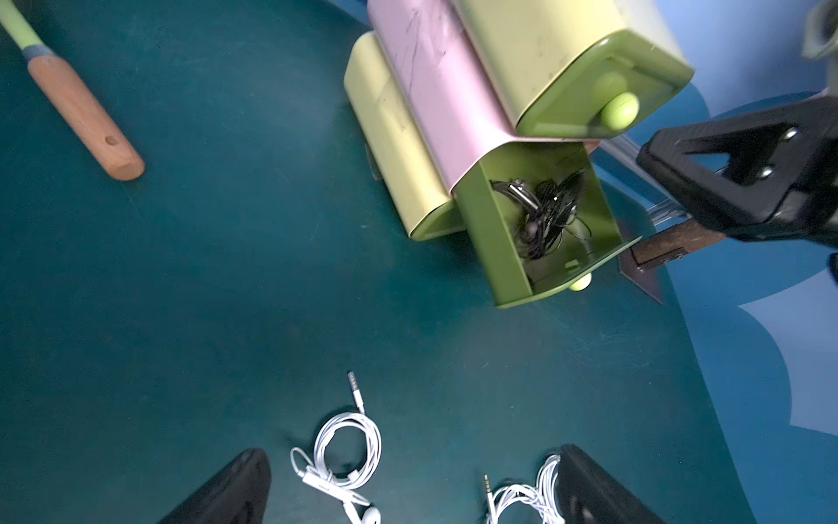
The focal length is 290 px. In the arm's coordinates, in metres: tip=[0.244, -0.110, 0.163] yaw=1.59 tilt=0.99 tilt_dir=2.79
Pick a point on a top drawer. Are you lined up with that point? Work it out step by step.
Top drawer: pixel (585, 114)
Going straight down, the gripper lands at: (314, 427)
Gap right in the picture ~ 0.134 m
Gap up in the picture ~ 0.198 m
Picture right, in the arm's axes = (cos(yaw), sin(yaw)) = (cos(1.59), sin(1.59)) = (-0.019, 1.000)
Picture up, in the arm's axes = (-sin(yaw), cos(yaw)) = (-1.000, -0.019)
Move = gap right * picture right + gap up * picture up = 0.134 * (-0.019, 1.000) + 0.198 * (-1.000, -0.019) = (-0.201, 0.130) m
New position = tip + move = (0.244, -0.110) + (-0.201, 0.130) = (0.043, 0.020) m
Length of the move = sqrt((-0.201)**2 + 0.130**2) = 0.239 m
Lined up (within 0.02 m)? 0.239 >= 0.02, so no
